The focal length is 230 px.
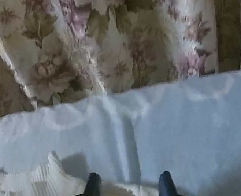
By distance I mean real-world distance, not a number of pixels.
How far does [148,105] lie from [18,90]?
0.522m

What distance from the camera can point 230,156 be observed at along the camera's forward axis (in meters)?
0.200

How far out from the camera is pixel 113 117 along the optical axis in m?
0.293

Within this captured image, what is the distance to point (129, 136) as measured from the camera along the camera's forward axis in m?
0.260

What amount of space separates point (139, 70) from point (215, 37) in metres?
0.199

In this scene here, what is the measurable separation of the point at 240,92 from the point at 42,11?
46.8 centimetres

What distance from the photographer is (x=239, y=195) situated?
16.6 centimetres

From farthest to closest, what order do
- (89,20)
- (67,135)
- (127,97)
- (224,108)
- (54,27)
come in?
1. (54,27)
2. (89,20)
3. (127,97)
4. (67,135)
5. (224,108)

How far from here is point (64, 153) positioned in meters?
0.267

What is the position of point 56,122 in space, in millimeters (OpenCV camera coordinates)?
(-93, 35, 318)

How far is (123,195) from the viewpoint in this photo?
182mm

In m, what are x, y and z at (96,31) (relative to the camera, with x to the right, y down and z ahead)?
(-0.044, -0.126, 0.412)

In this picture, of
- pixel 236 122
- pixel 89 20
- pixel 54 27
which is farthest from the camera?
pixel 54 27

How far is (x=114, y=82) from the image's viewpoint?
0.482 m

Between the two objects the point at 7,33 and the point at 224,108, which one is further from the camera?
the point at 7,33

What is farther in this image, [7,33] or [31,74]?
[31,74]

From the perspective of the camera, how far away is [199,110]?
0.849 feet

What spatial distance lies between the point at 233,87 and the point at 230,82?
12 millimetres

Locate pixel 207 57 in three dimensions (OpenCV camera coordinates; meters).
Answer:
(0.174, -0.086, 0.428)

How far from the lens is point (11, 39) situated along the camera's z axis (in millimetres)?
482

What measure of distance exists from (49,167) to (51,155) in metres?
0.017

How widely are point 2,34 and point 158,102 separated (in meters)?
0.401
